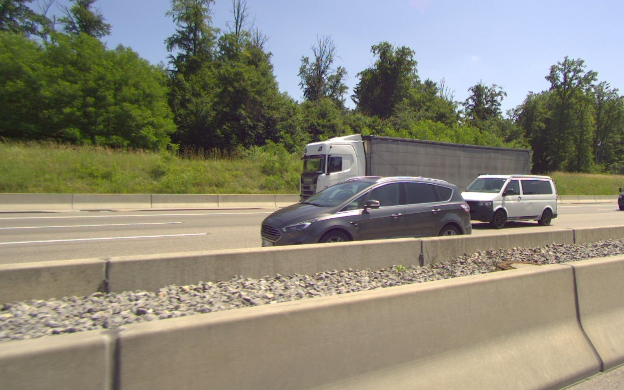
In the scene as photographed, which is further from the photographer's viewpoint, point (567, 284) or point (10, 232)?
point (10, 232)

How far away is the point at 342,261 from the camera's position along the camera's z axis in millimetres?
4530

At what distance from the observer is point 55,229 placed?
11784 mm

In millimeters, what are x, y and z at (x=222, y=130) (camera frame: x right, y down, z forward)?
(-9896, -6894, 44969)

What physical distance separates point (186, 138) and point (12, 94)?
18452 millimetres

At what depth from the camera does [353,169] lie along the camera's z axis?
1981cm

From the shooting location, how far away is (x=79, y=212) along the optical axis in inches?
708

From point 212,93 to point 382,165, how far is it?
2908 cm

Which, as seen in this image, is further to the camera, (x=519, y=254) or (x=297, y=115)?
(x=297, y=115)

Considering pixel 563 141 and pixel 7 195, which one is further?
pixel 563 141

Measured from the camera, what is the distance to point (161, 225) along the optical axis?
1337cm

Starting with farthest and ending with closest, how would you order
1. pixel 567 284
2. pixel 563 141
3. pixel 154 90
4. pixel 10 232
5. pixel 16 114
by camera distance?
pixel 563 141
pixel 154 90
pixel 16 114
pixel 10 232
pixel 567 284

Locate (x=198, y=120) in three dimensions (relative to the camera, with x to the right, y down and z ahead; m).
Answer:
(-12.93, -8.18, 46.68)

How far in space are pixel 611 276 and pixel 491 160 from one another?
2306 cm

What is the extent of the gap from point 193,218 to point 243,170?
49.6 ft

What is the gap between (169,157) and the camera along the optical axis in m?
28.6

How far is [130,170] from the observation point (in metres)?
26.3

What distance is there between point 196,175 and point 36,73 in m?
15.2

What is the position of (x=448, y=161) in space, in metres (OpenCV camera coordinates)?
(8.00, -1.91, 23.03)

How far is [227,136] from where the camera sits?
44300mm

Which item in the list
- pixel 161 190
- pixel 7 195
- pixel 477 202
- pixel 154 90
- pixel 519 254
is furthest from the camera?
pixel 154 90

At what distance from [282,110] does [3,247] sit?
4160 centimetres

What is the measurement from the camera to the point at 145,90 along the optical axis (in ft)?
120
